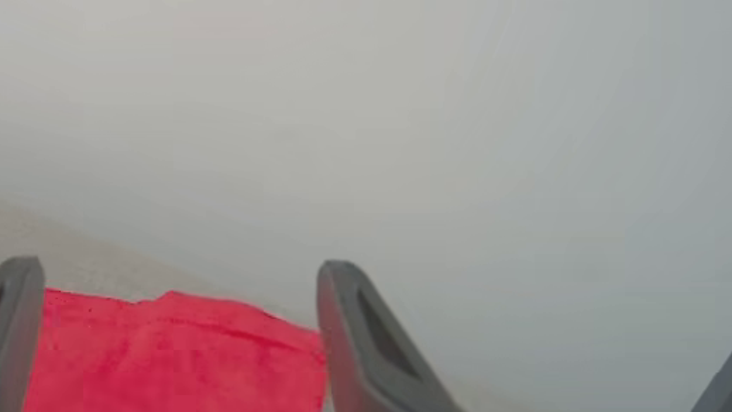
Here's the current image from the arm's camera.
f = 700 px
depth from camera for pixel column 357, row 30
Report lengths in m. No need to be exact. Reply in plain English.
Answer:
The range from the camera to pixel column 357, row 30 is 0.47 m.
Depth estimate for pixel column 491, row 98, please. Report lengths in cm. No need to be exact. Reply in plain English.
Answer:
The camera sees pixel column 491, row 98 at a depth of 47 cm.
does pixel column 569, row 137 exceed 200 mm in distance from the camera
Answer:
Yes.
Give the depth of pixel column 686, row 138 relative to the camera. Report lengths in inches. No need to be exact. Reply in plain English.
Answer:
In this image, the depth of pixel column 686, row 138 is roughly 18 in.
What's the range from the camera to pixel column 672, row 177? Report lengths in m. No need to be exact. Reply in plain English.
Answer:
From the viewpoint of this photo, pixel column 672, row 177 is 0.48 m away.
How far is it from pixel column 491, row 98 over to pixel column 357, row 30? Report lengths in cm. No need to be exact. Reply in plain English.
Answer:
The real-world distance between pixel column 491, row 98 and pixel column 357, row 30 is approximately 9 cm.
